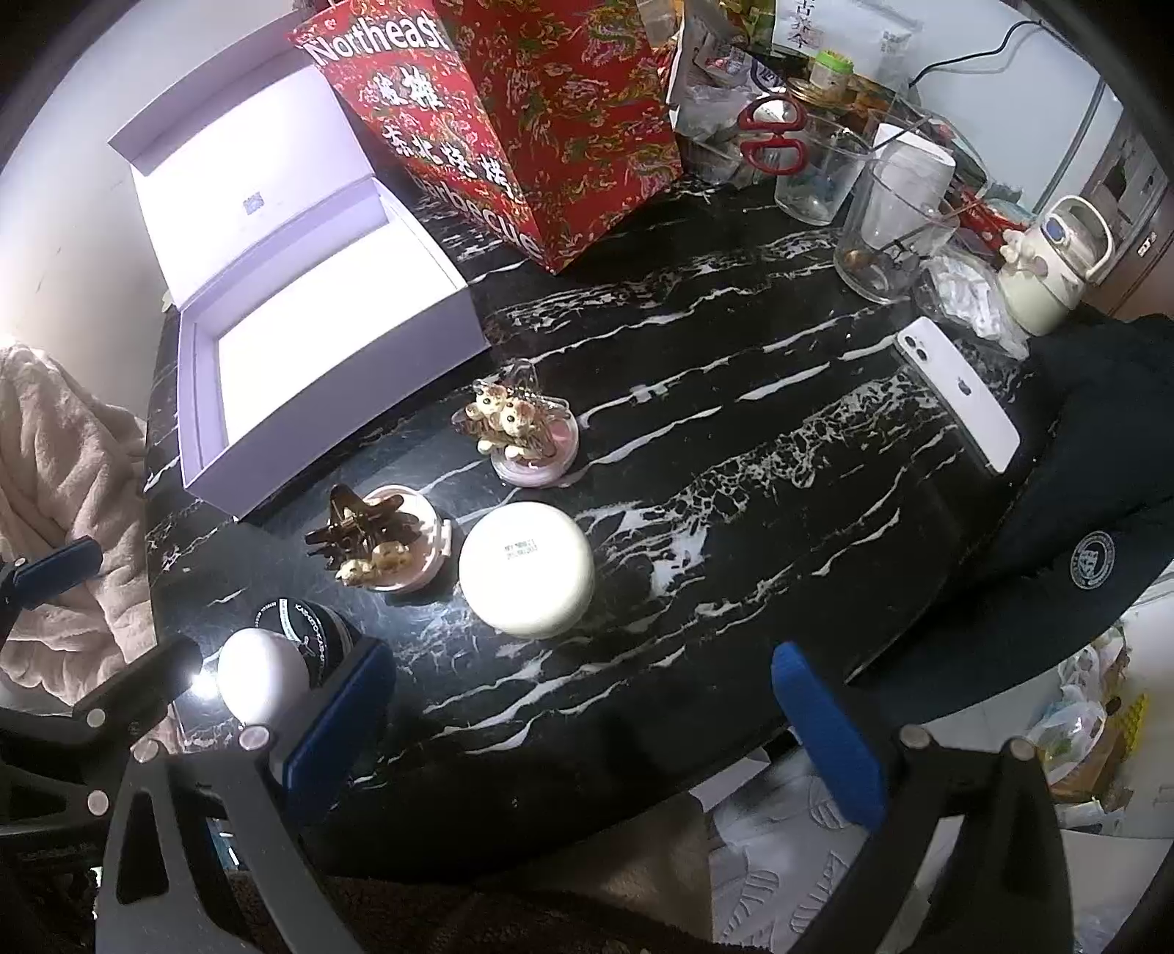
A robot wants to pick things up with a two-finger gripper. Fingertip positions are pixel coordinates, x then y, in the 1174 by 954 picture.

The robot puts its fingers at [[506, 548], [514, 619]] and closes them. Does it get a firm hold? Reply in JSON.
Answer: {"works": false, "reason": "too_narrow"}

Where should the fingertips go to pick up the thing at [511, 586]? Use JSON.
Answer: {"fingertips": [[469, 631], [598, 527]]}

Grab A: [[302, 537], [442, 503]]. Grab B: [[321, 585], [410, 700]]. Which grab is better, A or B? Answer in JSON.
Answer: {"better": "A", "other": "misses"}

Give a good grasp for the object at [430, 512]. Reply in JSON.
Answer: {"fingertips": [[379, 608], [382, 480]]}

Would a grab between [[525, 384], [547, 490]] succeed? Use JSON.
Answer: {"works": true}

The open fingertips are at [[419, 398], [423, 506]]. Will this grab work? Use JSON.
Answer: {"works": false, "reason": "misses"}

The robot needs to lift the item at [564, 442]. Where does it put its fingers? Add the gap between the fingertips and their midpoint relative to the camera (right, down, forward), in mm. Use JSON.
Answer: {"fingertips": [[443, 443], [587, 415]], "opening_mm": 80, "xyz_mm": [-37, -43, 239]}

